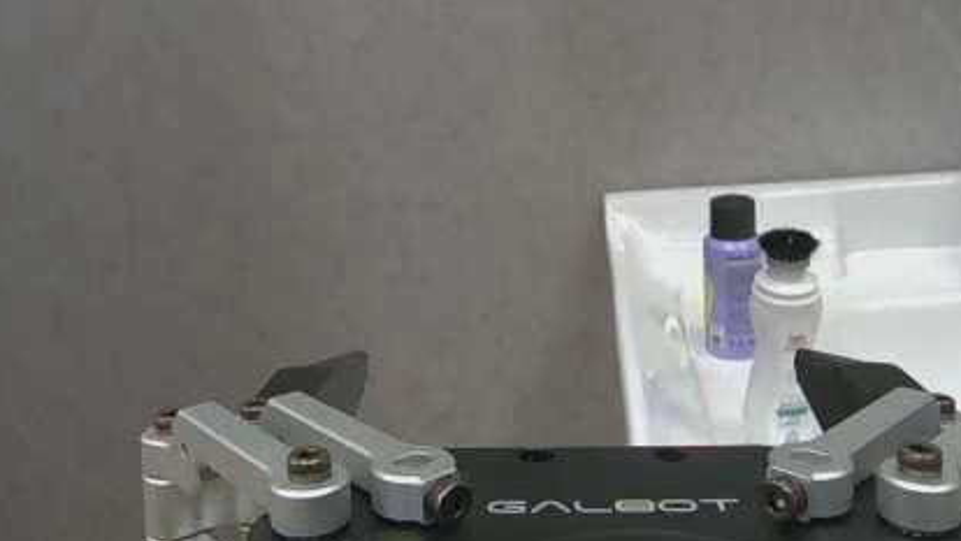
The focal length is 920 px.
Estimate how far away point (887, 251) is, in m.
0.860
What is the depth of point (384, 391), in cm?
96.3
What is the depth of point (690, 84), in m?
0.857
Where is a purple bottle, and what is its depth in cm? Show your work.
Position in the image: (730, 249)
Edge pixels: (733, 196), (733, 358)
Size in pixels = 358 - 196 = 162 px
True size: about 12.7 cm
Depth = focal length * true size / size in pixels = 920 * 12.7 / 162 = 72.1 cm
